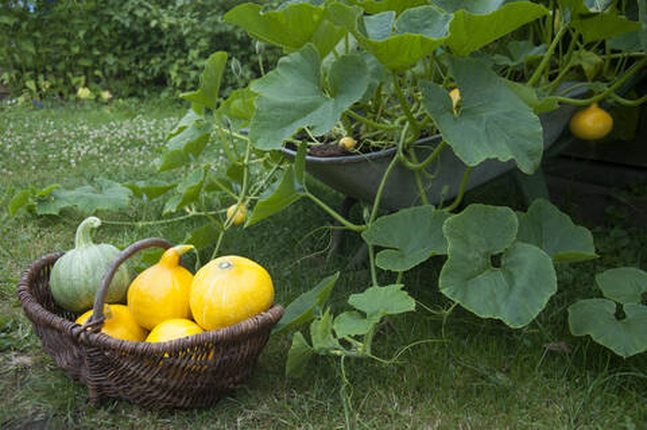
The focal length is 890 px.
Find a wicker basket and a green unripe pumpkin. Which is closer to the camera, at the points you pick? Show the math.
Wicker basket: pixel (142, 360), depth: about 160.0 cm
Green unripe pumpkin: pixel (86, 272), depth: about 179.8 cm
Comparison: 160.0 < 179.8
Answer: wicker basket
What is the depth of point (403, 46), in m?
1.564
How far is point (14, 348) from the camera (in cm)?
186.3
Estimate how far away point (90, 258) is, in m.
1.822
